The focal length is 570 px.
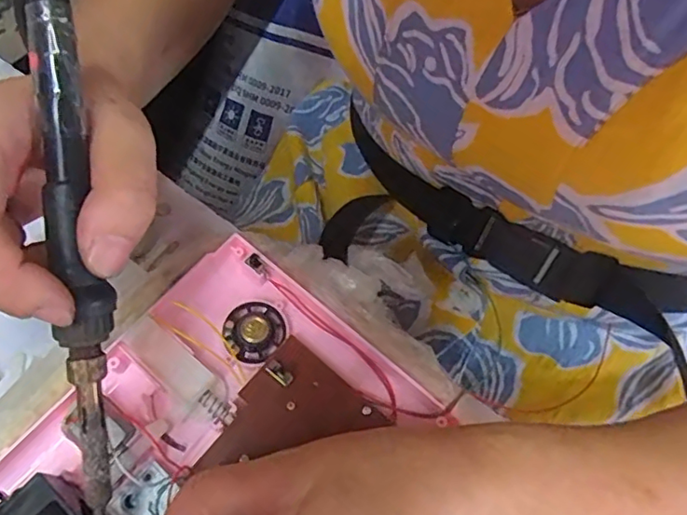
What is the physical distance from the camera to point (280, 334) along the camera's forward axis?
26.2 cm

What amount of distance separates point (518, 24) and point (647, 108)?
0.05 metres

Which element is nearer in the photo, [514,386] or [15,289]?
[15,289]

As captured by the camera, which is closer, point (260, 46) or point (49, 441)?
point (49, 441)

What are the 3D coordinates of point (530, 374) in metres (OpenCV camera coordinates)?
(0.116, 0.072, 0.377)

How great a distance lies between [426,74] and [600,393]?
24.7cm

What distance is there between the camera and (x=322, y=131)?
0.46 m

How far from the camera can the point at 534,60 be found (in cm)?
19.8

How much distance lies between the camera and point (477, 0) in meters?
0.20

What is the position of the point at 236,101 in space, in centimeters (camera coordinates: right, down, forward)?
(-16.9, -24.6, 86.3)

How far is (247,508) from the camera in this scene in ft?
0.61

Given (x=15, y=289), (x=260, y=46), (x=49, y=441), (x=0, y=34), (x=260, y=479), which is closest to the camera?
(x=15, y=289)

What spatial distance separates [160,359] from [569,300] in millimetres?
214

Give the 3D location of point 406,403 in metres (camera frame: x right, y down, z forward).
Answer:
(0.026, 0.063, 0.257)

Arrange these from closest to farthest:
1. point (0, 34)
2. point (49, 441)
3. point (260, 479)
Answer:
1. point (260, 479)
2. point (49, 441)
3. point (0, 34)

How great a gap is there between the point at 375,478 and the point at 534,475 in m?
0.05

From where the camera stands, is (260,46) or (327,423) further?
(260,46)

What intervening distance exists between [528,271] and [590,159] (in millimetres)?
118

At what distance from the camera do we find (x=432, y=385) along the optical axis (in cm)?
26.1

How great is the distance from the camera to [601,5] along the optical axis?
0.18m

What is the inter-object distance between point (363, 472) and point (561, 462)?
6.6 cm

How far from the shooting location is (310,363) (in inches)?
9.94

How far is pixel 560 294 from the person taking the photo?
1.043ft
